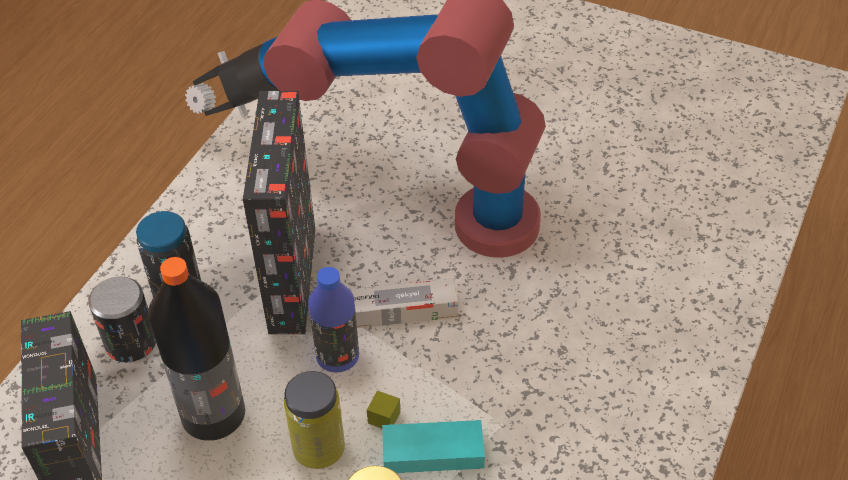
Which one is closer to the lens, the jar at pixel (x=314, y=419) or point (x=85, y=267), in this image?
The jar at pixel (x=314, y=419).
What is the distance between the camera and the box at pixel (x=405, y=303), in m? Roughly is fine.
Approximately 1.7 m.
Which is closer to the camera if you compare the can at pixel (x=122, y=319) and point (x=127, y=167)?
The can at pixel (x=122, y=319).
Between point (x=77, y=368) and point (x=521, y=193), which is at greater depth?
Point (x=521, y=193).
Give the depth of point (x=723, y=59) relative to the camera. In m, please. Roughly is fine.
Approximately 2.1 m.
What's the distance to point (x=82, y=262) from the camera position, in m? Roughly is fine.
Approximately 2.7 m.
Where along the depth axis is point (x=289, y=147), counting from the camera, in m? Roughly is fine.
Approximately 1.5 m.
